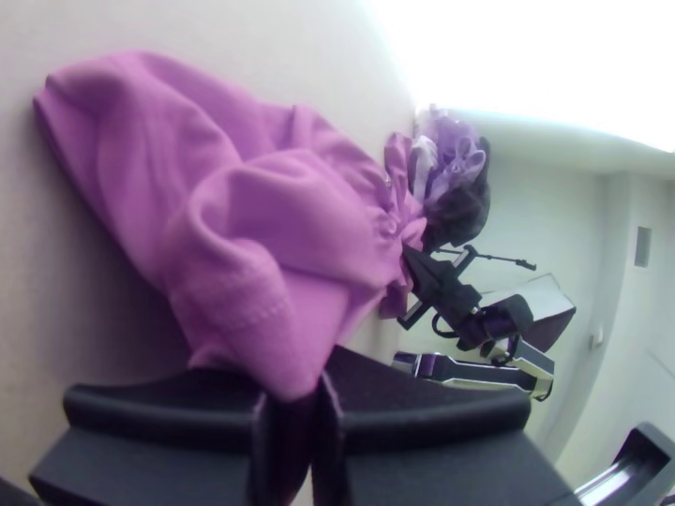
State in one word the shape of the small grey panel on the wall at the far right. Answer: rectangular
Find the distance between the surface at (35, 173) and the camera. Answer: About 58 mm.
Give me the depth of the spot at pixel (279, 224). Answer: About 81 mm.
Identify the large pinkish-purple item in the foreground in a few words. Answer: a crumpled piece of fabric
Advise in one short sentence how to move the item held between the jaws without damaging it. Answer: Keep a gentle but firm pinch and lift it slowly so it doesn't slip or snag.
